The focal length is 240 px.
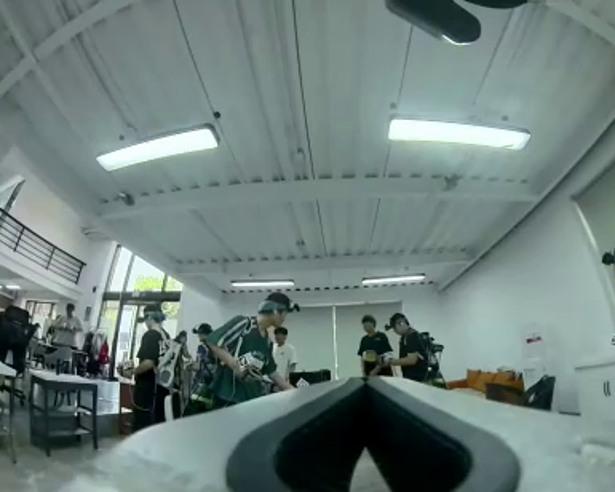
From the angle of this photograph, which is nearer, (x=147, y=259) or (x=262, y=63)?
(x=262, y=63)

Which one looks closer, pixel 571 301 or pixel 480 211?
pixel 571 301

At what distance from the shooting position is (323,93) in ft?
5.247

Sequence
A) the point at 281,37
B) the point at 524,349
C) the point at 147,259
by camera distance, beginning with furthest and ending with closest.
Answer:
the point at 147,259, the point at 524,349, the point at 281,37

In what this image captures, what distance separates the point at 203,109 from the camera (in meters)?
1.739

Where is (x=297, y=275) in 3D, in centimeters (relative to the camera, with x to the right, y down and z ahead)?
(-18.3, 55.1, 450.7)

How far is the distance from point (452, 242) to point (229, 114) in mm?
3545

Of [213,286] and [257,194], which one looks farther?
[213,286]

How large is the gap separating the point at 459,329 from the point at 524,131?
4.147 meters

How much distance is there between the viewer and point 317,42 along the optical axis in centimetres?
127.3

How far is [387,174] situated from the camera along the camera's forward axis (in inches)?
90.61

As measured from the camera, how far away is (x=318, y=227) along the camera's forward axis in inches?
126.78

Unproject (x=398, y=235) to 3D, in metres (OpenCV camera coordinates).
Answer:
(1.324, -0.159, 3.344)

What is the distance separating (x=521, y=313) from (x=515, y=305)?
0.174 meters

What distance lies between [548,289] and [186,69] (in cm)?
429.3

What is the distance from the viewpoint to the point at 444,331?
438.3cm

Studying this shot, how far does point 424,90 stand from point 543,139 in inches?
56.12

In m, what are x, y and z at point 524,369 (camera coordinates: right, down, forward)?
(2.973, 1.777, 2.281)

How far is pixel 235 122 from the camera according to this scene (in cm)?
185.7

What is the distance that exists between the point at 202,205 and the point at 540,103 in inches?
131.51

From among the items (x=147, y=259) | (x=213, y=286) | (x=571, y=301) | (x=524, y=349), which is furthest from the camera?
(x=213, y=286)

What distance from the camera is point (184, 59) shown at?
1.380 m

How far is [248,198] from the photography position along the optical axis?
2447mm
